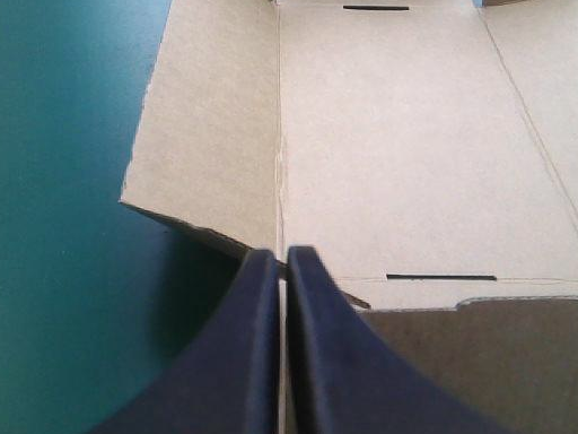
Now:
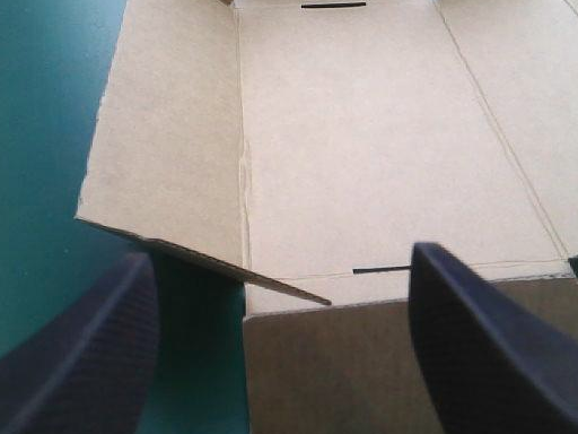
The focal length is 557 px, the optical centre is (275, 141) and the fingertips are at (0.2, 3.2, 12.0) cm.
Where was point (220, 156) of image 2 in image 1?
[258, 151]
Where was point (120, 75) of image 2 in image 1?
[165, 64]
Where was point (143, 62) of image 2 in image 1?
[188, 53]
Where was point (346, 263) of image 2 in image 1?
[380, 268]
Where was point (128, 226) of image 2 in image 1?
[171, 214]
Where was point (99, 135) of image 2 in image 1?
[145, 122]
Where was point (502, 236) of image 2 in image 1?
[541, 253]
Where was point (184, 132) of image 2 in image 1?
[225, 125]
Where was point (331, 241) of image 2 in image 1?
[365, 244]
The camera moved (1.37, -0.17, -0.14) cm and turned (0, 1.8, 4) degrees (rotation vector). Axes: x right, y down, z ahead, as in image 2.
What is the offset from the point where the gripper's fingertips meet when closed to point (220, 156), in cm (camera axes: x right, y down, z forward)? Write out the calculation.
In image 1: (258, 151)
Lens distortion: small
Without the rotation = (258, 151) rotated by (0, -1.8, -4) degrees = (241, 153)
Parallax in x = 241 - 220 = 21 px
Pixels from centre = 241 - 275 = -34 px
Depth = (focal length × move right - pixels from centre × move ahead) / parallax = (557 × 1.37 - (-34) × (-0.14)) / 21 = (763.09 - 4.76) / 21 = 758.33 / 21 = 36.1 cm
Right of the camera = (x - centre x) × depth / focal length = (220 - 275) × 36.1 / 557 = -3.6 cm
Down from the camera = (y - centre y) × depth / focal length = (156 - 141) × 36.1 / 557 = 1.0 cm
Offset = (right, down, depth) - fingertips = (-3.6, 1.0, 36.1) - (0.2, 3.2, 12.0) = (-3.8, -2.2, 24.1) cm
Is that point where the fingertips would close? no
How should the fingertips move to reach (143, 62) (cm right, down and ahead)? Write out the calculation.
In image 1: (188, 53)
Lens distortion: small
Without the rotation = (188, 53) rotated by (0, -1.8, -4) degrees = (164, 59)
Parallax in x = 164 - 143 = 21 px
Pixels from centre = 164 - 275 = -111 px
Depth = (focal length × move right - pixels from centre × move ahead) / parallax = (557 × 1.37 - (-111) × (-0.14)) / 21 = (763.09 - 15.54) / 21 = 747.55 / 21 = 35.6 cm
Right of the camera = (x - centre x) × depth / focal length = (143 - 275) × 35.6 / 557 = -8.4 cm
Down from the camera = (y - centre y) × depth / focal length = (62 - 141) × 35.6 / 557 = -5.0 cm
Offset = (right, down, depth) - fingertips = (-8.4, -5.0, 35.6) - (0.2, 3.2, 12.0) = (-8.6, -8.2, 23.6) cm
Is that point where the fingertips would close? no
